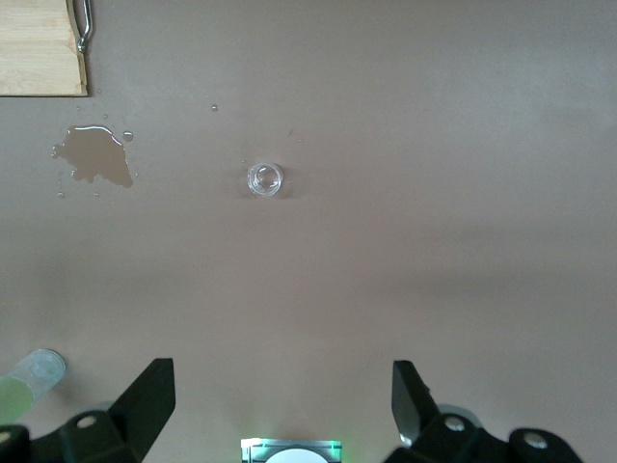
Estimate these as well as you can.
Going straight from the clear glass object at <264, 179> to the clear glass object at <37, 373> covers 52 centimetres.
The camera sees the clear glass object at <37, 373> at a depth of 64 centimetres.
